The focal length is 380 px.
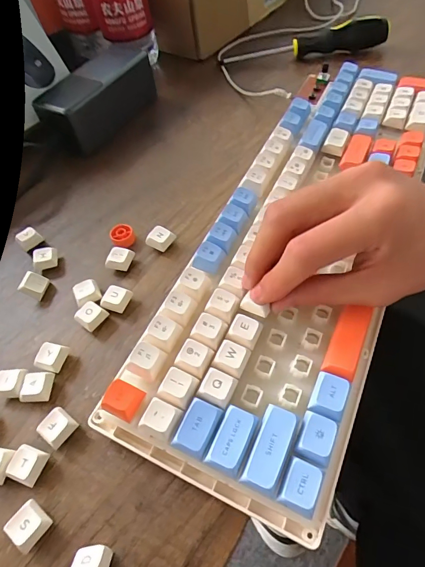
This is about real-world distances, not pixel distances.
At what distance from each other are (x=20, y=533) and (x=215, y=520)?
0.10 meters

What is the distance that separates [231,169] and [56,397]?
0.24m

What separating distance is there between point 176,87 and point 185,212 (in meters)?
0.21

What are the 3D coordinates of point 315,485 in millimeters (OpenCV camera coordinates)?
(47, 93, 177)

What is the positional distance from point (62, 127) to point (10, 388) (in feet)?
0.82

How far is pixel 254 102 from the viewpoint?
423mm

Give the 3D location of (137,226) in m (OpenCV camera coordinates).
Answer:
(-0.063, -0.048, 0.324)

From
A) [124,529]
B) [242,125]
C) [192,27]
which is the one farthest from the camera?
[192,27]

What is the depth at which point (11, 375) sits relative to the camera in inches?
9.60

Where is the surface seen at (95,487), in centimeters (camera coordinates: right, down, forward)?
(-6.4, 11.2, 21.1)

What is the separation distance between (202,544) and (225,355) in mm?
94

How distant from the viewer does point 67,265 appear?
0.31 m

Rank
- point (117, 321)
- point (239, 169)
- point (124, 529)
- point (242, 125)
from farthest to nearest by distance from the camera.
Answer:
point (242, 125) → point (239, 169) → point (117, 321) → point (124, 529)

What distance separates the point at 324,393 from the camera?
0.20 meters

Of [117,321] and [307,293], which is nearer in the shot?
[307,293]

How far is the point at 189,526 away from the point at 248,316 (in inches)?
4.50

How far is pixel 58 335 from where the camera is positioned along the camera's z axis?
271 mm

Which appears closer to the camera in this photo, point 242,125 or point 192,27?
point 242,125

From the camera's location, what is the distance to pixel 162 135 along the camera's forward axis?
16.03 inches

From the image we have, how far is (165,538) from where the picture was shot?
19.5 centimetres

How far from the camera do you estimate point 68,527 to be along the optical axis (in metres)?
0.20

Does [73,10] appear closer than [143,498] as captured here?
No

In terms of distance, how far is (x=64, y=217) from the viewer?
343 millimetres
